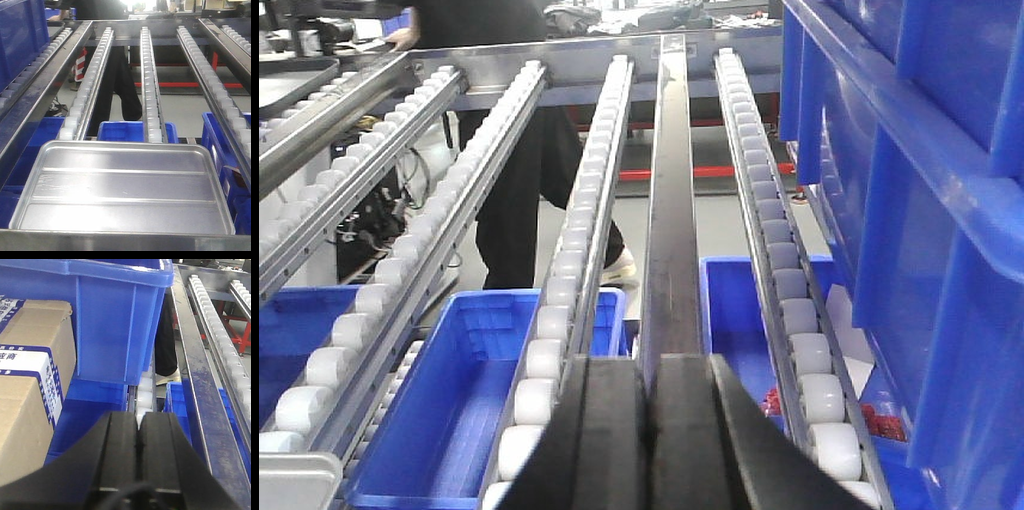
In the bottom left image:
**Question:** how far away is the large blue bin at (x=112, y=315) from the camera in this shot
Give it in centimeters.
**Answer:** 34.7 centimeters.

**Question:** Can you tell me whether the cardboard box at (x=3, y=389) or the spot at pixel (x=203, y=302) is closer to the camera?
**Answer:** The cardboard box at (x=3, y=389).

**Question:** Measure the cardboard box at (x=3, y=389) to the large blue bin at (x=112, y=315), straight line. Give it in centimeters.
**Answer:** 16.3 centimeters.

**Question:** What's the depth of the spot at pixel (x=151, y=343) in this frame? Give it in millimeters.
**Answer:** 392 millimeters.

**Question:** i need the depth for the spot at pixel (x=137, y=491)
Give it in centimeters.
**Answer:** 7.6 centimeters.

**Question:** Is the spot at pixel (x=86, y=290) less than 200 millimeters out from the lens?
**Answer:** No.

